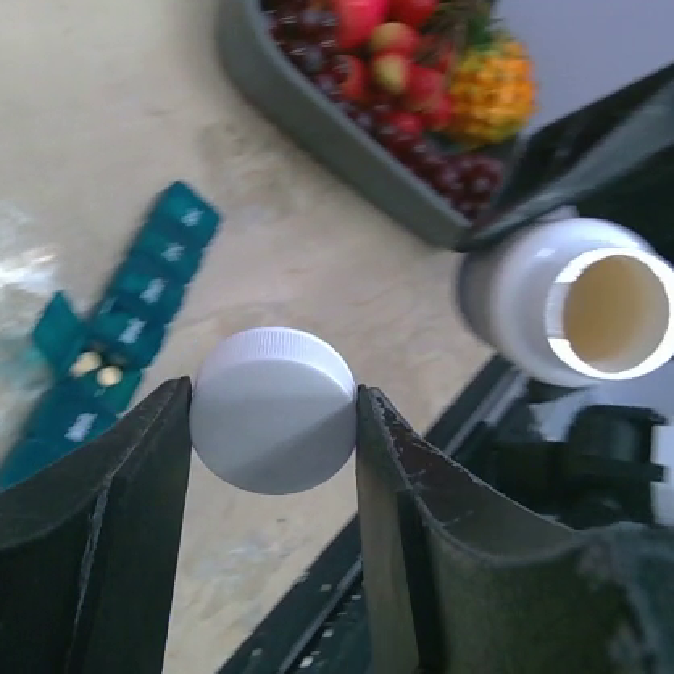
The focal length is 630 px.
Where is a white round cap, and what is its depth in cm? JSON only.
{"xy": [273, 420], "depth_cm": 13.8}
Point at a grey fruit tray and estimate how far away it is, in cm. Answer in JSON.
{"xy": [262, 73], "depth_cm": 42.9}
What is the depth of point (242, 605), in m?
0.373
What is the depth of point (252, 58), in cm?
42.4
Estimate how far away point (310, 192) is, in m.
0.498
